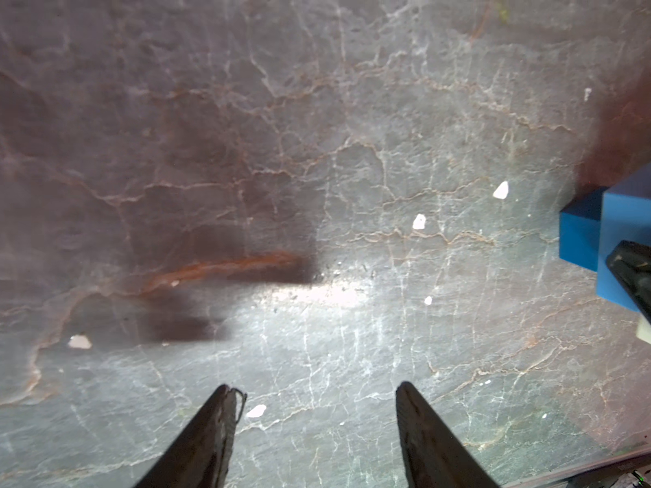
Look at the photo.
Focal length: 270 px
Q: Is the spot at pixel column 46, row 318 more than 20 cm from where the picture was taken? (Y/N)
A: N.
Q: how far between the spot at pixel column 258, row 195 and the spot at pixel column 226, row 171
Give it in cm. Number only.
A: 1.4
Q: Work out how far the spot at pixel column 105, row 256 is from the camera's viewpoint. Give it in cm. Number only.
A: 8.9
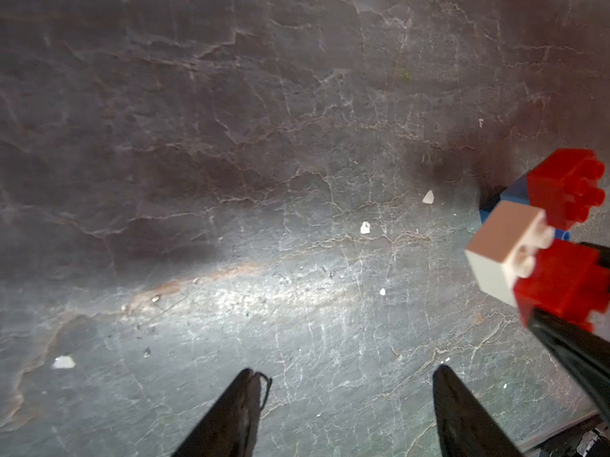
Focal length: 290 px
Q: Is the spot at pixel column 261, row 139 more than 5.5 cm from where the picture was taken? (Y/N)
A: Y.
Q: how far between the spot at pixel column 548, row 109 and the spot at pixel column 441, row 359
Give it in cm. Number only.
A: 19.8
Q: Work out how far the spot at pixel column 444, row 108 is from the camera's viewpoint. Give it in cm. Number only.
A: 16.5
